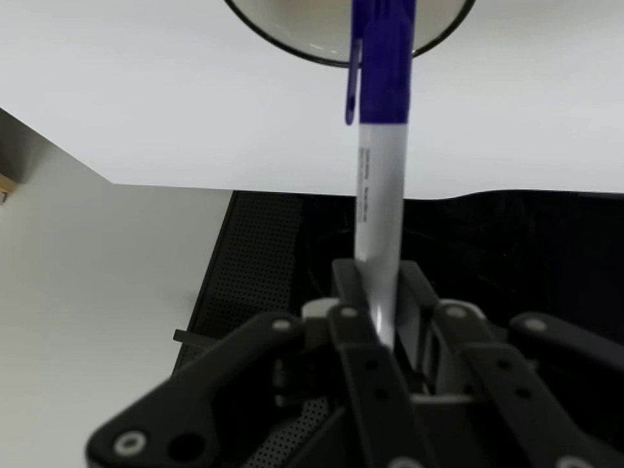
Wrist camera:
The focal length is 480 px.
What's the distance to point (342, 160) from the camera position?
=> 18.5 in
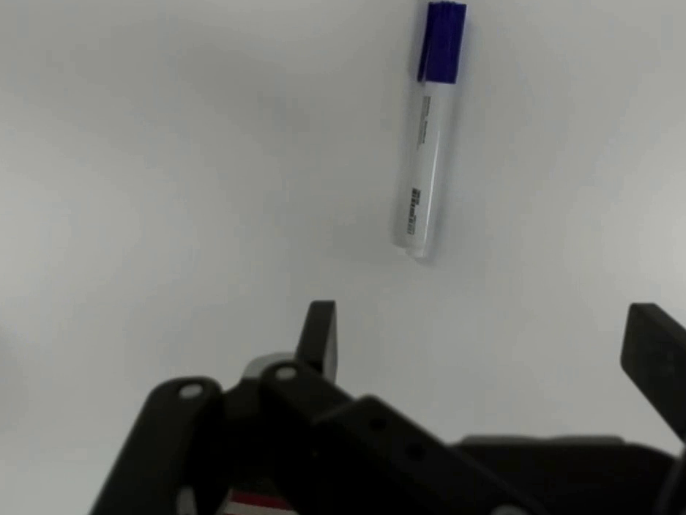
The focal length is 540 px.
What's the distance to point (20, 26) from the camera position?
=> 11.0 in
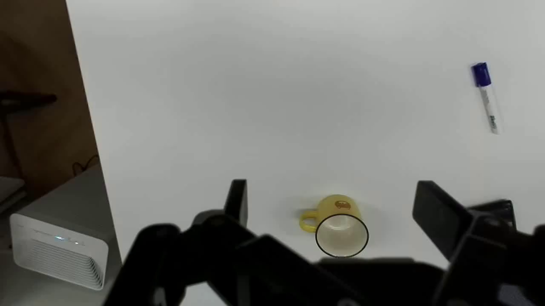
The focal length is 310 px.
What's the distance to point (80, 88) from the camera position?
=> 62.6 in
